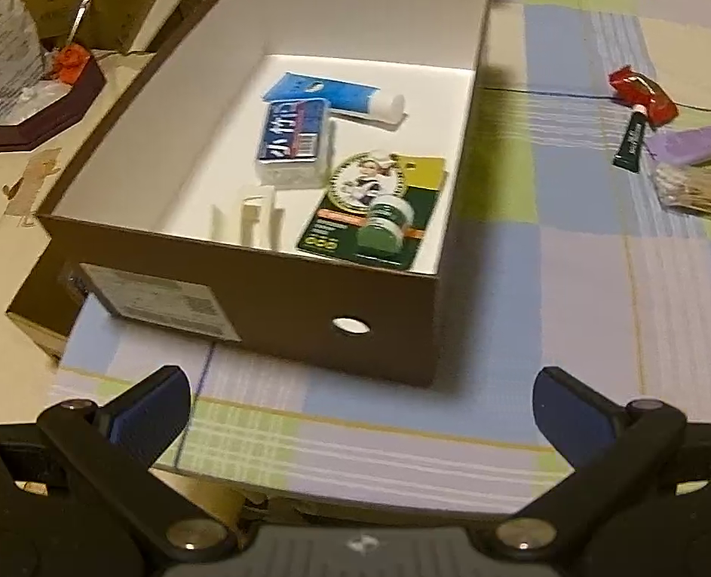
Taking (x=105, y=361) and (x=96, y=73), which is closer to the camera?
(x=105, y=361)

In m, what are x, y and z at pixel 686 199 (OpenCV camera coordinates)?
(0.265, -0.066, 0.391)

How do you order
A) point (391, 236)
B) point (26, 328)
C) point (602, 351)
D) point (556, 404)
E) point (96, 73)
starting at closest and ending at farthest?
point (556, 404) → point (602, 351) → point (391, 236) → point (26, 328) → point (96, 73)

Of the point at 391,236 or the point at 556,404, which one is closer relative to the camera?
the point at 556,404

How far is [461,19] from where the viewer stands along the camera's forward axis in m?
0.472

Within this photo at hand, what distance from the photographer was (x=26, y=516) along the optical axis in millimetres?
59

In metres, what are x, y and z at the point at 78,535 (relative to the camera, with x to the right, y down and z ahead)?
(-0.033, 0.031, 0.058)

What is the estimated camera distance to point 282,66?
0.549 meters

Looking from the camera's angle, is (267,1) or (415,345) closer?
(415,345)

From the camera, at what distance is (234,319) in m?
0.334

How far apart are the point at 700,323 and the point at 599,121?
0.218 m

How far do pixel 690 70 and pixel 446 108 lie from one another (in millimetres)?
291

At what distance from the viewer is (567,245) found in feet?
1.297

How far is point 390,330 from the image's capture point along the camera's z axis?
0.297 metres

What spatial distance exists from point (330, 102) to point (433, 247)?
17.8 cm

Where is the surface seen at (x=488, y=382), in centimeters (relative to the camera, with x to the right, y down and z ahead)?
(8.3, 6.0, 34.5)

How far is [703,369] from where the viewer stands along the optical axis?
1.077ft

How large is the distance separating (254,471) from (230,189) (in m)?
0.238

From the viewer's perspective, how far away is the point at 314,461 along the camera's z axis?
12.91 inches

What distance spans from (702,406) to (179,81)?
1.516 feet

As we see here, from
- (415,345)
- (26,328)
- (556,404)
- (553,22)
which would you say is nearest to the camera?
(556,404)

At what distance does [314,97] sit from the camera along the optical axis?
1.617 feet

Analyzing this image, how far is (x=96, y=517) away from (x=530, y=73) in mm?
552
